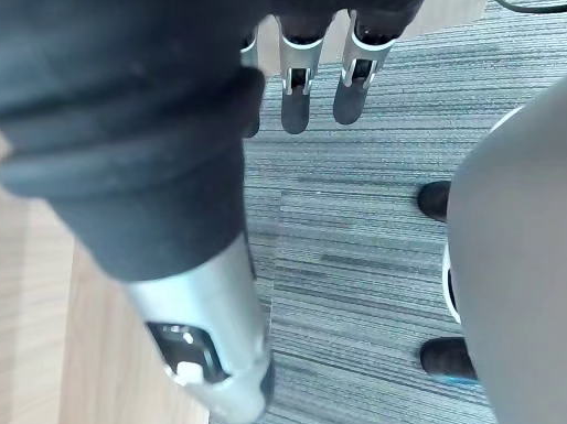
### Give the depth of the spot at column 103, row 335 relative to the camera. Use cm. No need to be exact. Digits only.
71

### Give the depth of the spot at column 249, row 360 relative to the camera. Use cm. No need to be exact. Digits only.
7

### Give the depth of the spot at column 120, row 75 relative to the camera. Use cm. No need to be exact. Digits only.
4

### Give the depth of the spot at column 15, row 292 relative to the camera. Use cm. No need to be exact. Digits only.
63

### Give the depth of the spot at column 269, row 4 relative to the camera. Use cm. No need to be exact. Digits only.
6

### Give the depth of the spot at column 152, row 420 relative to the camera. Use cm. No need to be exact. Digits only.
67

### Need depth of the spot at column 408, row 273 from the camera. Use cm. No need to be exact. Digits only.
60

### Length of the straight line joining the spot at column 103, row 335 and the spot at column 152, row 420, in cm? No need to be exact. Digits only.
21

